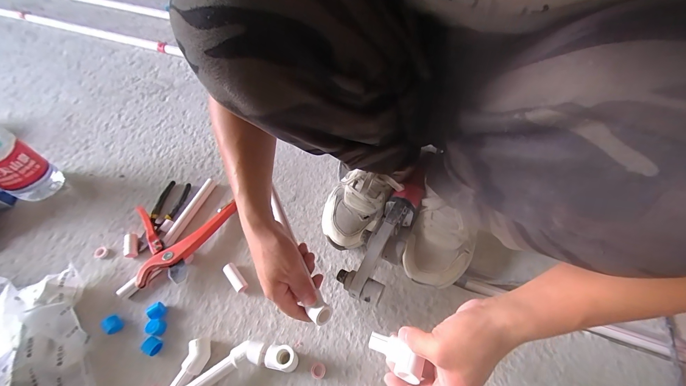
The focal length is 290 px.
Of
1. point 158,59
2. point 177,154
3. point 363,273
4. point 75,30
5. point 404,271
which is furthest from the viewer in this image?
point 75,30

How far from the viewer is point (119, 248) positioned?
551 mm

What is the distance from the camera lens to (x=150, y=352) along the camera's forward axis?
442 mm

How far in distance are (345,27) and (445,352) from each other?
0.980ft

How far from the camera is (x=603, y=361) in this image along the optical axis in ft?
1.435

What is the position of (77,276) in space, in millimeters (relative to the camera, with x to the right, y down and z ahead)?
(-455, 143, 494)

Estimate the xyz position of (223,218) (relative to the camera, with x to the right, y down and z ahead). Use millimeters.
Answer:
(-236, 50, 566)

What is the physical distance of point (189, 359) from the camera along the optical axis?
427mm

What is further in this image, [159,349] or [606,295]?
[159,349]

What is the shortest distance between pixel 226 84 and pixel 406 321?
43.6 cm

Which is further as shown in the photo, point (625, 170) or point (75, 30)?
point (75, 30)

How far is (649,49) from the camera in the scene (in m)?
0.109

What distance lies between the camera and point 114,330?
18.14 inches

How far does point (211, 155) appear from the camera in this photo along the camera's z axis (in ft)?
2.237

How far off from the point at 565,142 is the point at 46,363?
668 mm

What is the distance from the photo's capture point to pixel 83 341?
1.412ft

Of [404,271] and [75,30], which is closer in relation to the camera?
[404,271]

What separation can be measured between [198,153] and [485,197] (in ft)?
2.149

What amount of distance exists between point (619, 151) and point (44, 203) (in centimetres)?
90.6

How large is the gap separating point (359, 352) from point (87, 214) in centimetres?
60.2

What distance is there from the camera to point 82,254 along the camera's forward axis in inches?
21.55

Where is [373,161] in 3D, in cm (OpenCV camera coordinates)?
(4.4, -4.5, 41.7)

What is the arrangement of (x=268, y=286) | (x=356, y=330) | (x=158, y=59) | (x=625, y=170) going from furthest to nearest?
(x=158, y=59) > (x=356, y=330) > (x=268, y=286) > (x=625, y=170)
